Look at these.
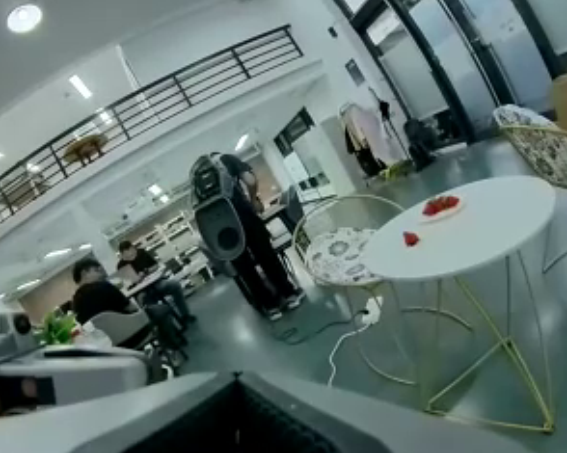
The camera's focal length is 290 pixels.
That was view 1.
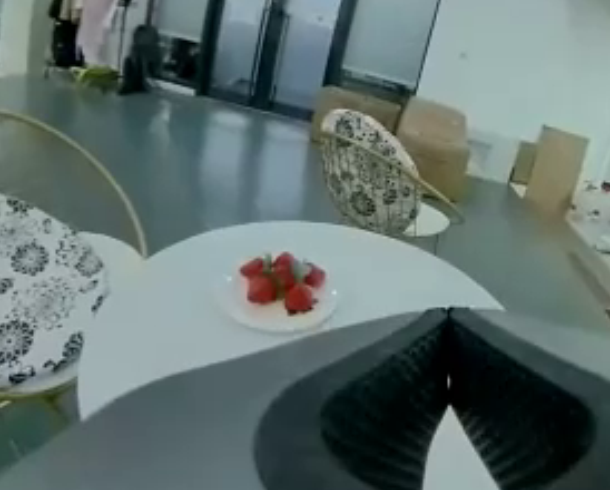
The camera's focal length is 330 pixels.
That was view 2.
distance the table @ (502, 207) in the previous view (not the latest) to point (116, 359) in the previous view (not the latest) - 0.73 meters
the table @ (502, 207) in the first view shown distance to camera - 0.58 meters
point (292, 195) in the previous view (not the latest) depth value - 2.61 meters
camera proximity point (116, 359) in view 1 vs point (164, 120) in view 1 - Point (116, 359) in view 1
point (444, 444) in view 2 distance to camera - 0.30 meters
